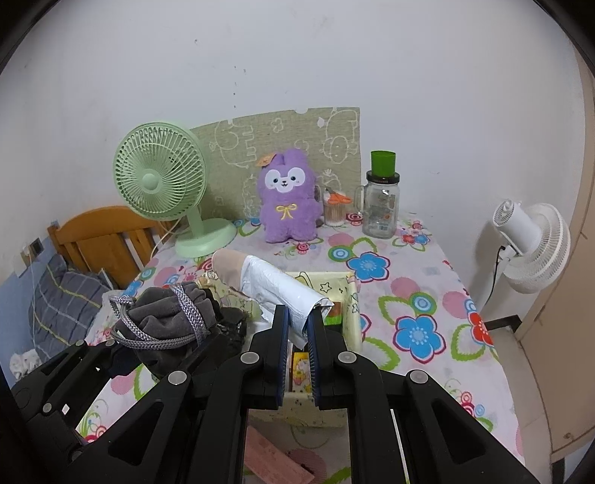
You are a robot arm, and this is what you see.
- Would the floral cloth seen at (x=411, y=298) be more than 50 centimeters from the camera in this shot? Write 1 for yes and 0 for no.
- 0
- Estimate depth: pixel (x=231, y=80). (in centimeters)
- 45.8 centimeters
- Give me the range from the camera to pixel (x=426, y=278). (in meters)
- 0.370 meters
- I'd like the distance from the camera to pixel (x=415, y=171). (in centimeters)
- 54.6 centimeters
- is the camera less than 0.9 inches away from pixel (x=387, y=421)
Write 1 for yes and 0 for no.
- 0
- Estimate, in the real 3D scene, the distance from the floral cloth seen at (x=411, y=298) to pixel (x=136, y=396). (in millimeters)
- 454 millimeters
